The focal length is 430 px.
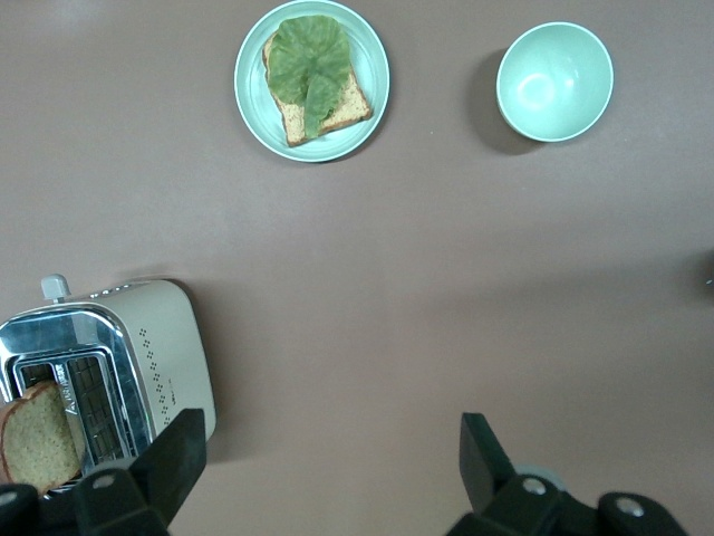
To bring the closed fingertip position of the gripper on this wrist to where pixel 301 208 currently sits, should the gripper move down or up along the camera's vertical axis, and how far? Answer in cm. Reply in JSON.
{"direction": "up", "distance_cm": 15.1}

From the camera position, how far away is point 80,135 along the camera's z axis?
0.59 m

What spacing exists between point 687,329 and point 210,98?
726 millimetres

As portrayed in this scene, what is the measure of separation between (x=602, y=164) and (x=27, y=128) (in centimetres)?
78.6

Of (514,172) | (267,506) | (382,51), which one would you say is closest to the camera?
(382,51)

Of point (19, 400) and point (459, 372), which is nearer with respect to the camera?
point (19, 400)

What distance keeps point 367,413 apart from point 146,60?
22.67 inches

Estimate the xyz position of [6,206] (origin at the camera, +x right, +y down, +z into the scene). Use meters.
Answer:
(-0.505, -0.095, 0.611)

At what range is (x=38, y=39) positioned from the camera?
57.8 cm

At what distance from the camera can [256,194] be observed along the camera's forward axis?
1.949 ft

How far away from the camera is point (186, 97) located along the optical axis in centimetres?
58.0

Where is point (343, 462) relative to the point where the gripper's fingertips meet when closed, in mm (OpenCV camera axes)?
(-16, 221, 479)

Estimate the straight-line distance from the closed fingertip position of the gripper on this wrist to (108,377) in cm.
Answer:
38.5

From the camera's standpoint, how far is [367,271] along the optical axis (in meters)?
0.60

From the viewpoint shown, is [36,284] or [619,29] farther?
[36,284]

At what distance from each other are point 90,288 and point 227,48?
0.39 m

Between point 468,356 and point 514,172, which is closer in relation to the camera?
point 514,172

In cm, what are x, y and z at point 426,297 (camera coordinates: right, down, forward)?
(9.2, 3.5, 60.3)

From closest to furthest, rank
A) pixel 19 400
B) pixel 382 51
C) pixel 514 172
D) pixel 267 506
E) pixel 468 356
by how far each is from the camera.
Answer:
pixel 19 400 < pixel 382 51 < pixel 514 172 < pixel 468 356 < pixel 267 506

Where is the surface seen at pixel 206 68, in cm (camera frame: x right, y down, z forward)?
(-20.5, -27.3, 57.4)

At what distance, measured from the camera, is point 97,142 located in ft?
1.95

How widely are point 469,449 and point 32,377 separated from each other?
50.1cm

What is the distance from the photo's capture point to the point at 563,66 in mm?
539

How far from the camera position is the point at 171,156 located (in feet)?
1.94

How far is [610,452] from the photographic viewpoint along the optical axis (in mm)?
622

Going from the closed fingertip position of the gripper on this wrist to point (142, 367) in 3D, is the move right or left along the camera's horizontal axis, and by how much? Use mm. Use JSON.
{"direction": "left", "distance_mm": 223}

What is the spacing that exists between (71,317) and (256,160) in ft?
0.96
